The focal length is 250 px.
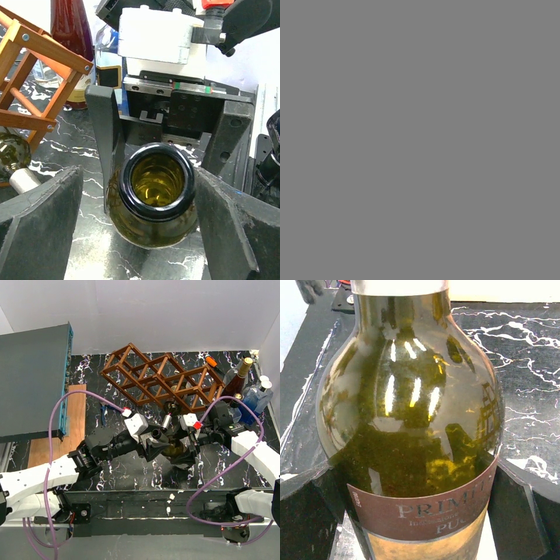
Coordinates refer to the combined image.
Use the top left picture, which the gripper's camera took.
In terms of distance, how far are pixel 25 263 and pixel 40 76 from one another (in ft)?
1.786

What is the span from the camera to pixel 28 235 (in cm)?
7.8

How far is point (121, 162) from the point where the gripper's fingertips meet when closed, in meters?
0.102

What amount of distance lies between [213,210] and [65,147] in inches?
15.57

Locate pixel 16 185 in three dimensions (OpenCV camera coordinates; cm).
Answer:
(-15.2, 5.7, 30.9)

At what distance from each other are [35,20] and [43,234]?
33.01 inches

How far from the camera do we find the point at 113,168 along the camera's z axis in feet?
0.738

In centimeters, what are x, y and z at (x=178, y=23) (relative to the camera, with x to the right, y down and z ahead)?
(2.1, -6.3, 13.7)

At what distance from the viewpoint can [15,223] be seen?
0.233 ft

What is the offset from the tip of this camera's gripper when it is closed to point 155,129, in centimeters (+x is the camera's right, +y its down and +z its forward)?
(1.6, -2.9, 8.8)

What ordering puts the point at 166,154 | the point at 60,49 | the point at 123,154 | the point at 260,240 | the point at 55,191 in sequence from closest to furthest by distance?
the point at 260,240 → the point at 55,191 → the point at 166,154 → the point at 123,154 → the point at 60,49

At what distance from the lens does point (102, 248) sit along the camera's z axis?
353 mm

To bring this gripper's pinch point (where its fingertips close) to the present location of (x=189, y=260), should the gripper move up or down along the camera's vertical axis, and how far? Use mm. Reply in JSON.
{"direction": "down", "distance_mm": 150}

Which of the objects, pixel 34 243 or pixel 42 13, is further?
pixel 42 13

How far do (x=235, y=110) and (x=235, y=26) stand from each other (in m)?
0.081

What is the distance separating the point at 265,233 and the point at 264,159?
0.425m

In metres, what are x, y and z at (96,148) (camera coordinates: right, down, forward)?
(-0.081, 0.017, 0.468)

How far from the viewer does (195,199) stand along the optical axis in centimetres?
14.4

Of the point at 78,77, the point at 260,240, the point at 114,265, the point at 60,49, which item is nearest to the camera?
the point at 260,240

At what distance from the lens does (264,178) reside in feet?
1.429

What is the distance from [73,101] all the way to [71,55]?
189mm

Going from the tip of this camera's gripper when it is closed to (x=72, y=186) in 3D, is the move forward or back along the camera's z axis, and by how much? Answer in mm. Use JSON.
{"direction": "back", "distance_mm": 23}

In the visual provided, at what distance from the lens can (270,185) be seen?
1.400ft

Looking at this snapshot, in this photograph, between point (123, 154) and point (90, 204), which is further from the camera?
point (90, 204)

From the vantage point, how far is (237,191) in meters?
0.104

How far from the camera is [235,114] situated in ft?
0.582
